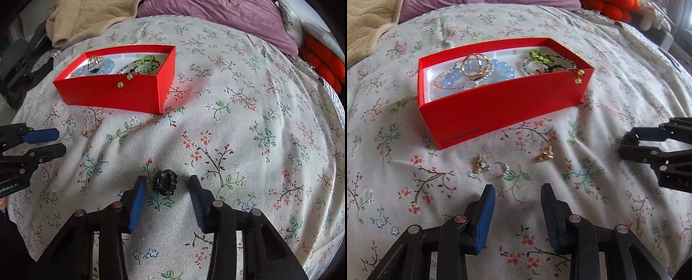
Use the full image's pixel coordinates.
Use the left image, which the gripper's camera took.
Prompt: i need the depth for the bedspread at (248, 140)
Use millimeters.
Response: 140 mm, roughly.

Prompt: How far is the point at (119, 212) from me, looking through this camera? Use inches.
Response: Roughly 2.6 in.

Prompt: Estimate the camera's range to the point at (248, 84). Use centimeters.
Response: Roughly 19.1 cm from the viewpoint.

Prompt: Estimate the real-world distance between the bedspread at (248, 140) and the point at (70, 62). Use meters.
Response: About 0.585 m, straight-line.

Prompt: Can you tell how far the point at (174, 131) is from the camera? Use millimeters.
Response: Maybe 147 mm.

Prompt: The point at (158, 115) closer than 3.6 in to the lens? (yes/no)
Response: no

